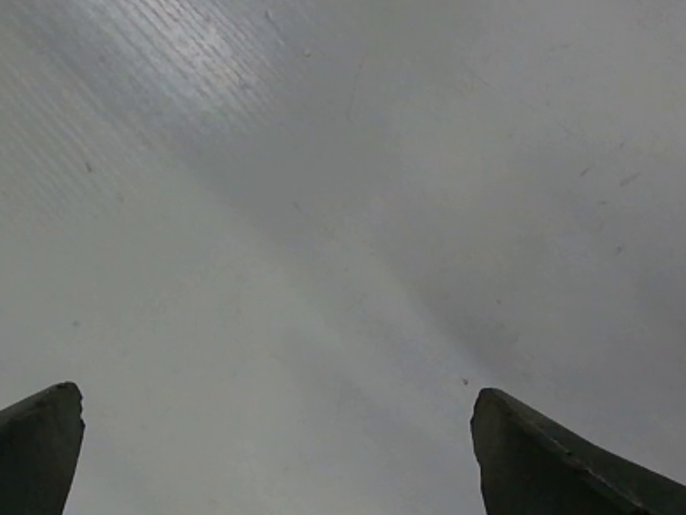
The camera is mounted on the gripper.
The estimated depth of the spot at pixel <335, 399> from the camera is 26.9 cm.
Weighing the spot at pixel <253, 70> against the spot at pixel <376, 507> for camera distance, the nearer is the spot at pixel <253, 70>.
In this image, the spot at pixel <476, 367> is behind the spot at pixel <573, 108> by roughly 3.3 cm.
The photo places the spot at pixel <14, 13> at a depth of 24.5 cm.
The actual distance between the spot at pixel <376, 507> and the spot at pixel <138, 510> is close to 11.6 cm.
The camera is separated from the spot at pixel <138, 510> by 31.0 cm.
